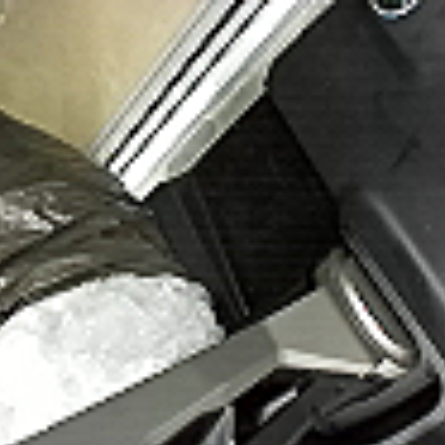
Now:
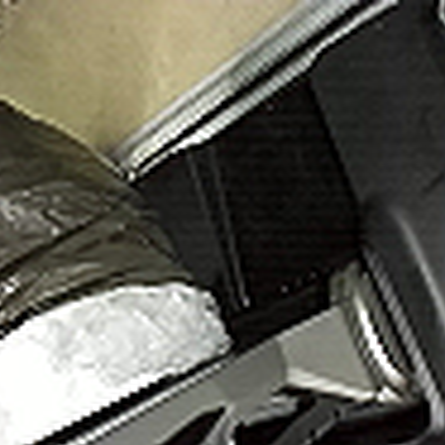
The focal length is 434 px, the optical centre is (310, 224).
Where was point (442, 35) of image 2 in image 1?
[380, 24]
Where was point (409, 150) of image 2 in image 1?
[370, 135]
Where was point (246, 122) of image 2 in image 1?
[219, 147]
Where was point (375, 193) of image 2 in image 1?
[347, 183]
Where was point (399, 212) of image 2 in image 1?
[373, 196]
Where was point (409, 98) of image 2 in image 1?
[360, 87]
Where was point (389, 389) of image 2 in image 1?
[390, 361]
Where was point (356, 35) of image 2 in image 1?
[302, 42]
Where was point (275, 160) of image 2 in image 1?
[250, 173]
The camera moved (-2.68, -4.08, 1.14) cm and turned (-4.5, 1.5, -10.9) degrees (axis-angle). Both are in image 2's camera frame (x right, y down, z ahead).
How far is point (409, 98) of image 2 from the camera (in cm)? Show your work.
In image 1: (360, 87)
Lens distortion: small
With the camera's turn undone = (360, 87) rotated by (4.5, -1.5, 10.9) degrees = (379, 61)
Disparity in y = 61 - 98 = -37 px
Pixels from centre = 61 - 224 = -163 px
Depth = (focal length * move down - pixels from centre * move ahead) / disparity = (434 * (-4.08) - (-163) * 1.14) / (-37) = (-1770.72 - (-185.82)) / (-37) = -1584.9 / (-37) = 42.8 cm
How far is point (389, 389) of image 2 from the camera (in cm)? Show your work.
In image 1: (390, 361)
Lens distortion: small
With the camera's turn undone = (390, 361) rotated by (4.5, -1.5, 10.9) degrees = (353, 335)
Disparity in y = 335 - 389 = -54 px
Pixels from centre = 335 - 224 = 111 px
Depth = (focal length * move down - pixels from centre * move ahead) / disparity = (434 * (-4.08) - 111 * 1.14) / (-54) = (-1770.72 - 126.54) / (-54) = -1897.26 / (-54) = 35.1 cm
